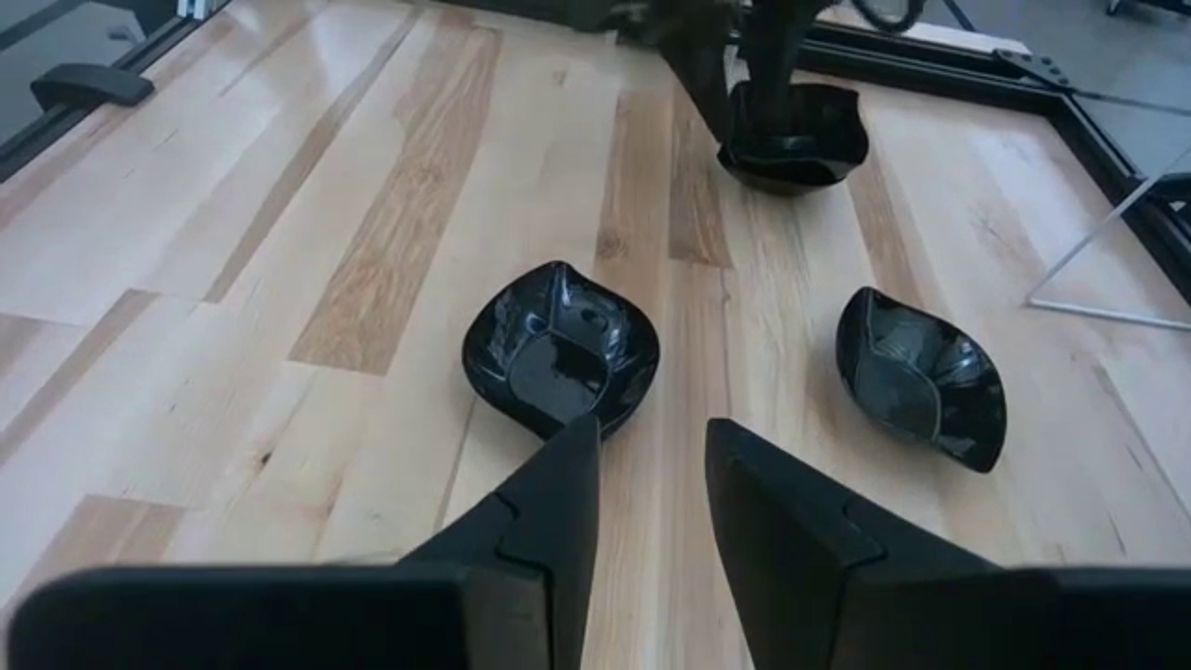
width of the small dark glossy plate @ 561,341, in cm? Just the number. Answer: 9
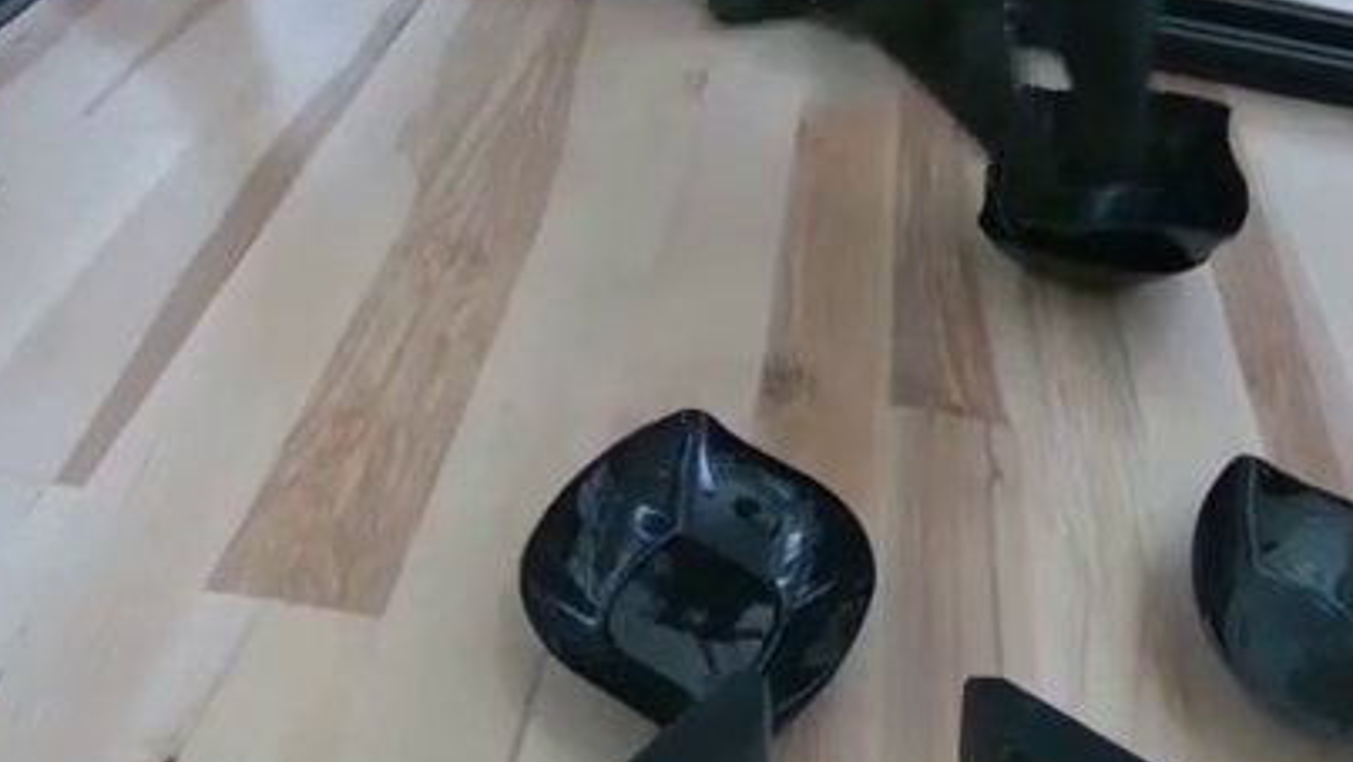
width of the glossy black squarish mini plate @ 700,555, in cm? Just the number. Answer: 8
